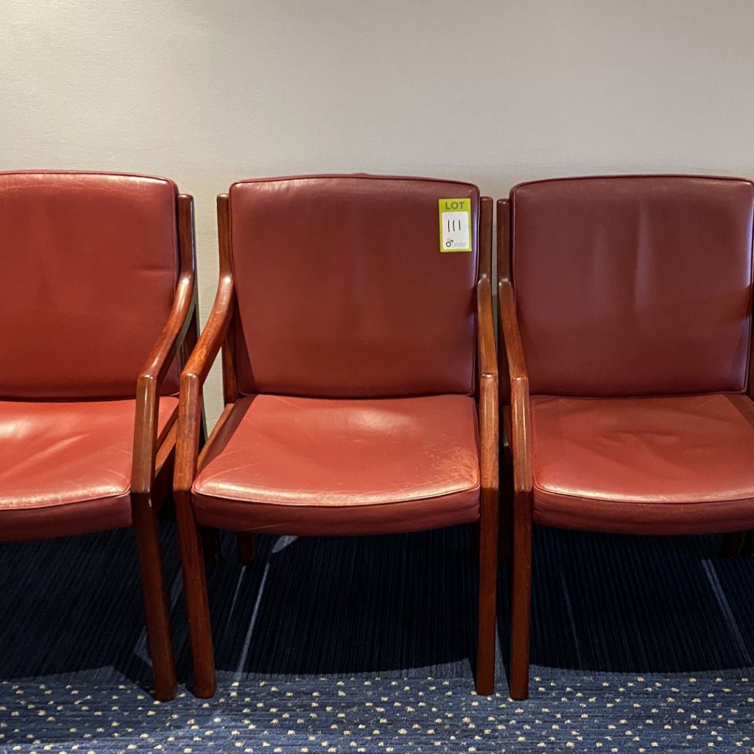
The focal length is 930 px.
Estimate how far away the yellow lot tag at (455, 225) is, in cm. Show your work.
Opposite edges: (455, 198), (456, 252)
Physical span: about 12.0 cm
Apparent span = sqrt((456 - 455)^2 + (252 - 198)^2) = 54 px
Distance from the camera = focal length * physical span / apparent span = 930 * 12.0 / 54 = 206.7 cm
